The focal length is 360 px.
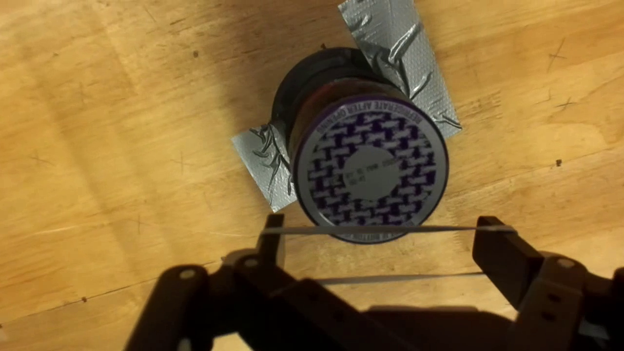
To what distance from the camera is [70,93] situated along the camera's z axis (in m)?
0.262

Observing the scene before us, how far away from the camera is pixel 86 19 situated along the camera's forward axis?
0.804 feet

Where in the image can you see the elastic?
[302,230]

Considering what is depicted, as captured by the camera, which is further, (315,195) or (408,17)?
(408,17)

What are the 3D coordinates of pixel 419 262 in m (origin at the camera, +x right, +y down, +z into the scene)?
(0.095, 0.076, 0.323)

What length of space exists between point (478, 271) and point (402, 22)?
22.7 cm

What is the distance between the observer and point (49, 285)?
12.63 inches

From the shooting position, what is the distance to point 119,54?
254 millimetres

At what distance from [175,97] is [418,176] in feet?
0.638

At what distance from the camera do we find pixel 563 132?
28.3 centimetres

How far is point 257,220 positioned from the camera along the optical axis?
30.4 centimetres

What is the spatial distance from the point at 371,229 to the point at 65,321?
0.331 m

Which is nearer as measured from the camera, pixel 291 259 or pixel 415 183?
pixel 415 183

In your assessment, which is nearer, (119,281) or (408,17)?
(408,17)

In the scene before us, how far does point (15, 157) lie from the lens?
278 millimetres

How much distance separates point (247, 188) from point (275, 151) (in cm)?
4.0

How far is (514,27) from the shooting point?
25.4cm

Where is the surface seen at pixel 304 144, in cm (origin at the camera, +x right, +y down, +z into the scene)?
(-0.4, -1.4, 15.0)
